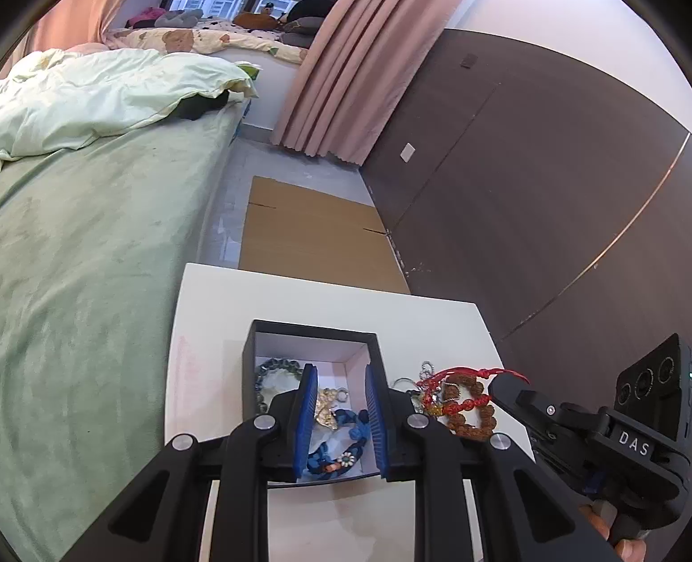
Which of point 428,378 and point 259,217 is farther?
point 259,217

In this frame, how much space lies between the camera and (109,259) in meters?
0.212

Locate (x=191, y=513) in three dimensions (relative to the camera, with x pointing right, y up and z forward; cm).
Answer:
(-3.6, -5.4, 3.9)

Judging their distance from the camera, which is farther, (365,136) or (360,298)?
(365,136)

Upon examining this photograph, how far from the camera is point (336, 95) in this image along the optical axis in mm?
1258

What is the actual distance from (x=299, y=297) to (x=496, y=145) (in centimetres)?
95.0

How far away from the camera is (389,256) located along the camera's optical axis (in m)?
1.264

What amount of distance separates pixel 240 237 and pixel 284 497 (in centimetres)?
92.3

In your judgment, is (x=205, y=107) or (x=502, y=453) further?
(x=205, y=107)

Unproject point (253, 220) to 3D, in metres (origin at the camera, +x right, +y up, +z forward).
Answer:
(-0.369, 0.247, 1.040)

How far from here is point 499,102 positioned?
78.5cm

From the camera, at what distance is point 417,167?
1230mm

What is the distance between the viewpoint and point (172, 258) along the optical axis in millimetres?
264

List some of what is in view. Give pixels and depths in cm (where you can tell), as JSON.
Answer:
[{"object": "gold brooch", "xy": [324, 408], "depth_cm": 21.5}, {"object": "blue braided bracelet", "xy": [341, 444]}, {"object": "green bed", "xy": [73, 261]}, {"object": "dark bead bracelet", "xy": [274, 366]}, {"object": "white table", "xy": [413, 319], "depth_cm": 35.9}, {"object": "black jewelry box", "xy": [312, 331], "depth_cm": 21.4}]

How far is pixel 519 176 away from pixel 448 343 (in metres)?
0.716

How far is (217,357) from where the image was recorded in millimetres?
214

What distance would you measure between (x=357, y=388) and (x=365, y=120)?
160.6 cm

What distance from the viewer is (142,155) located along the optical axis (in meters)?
0.341
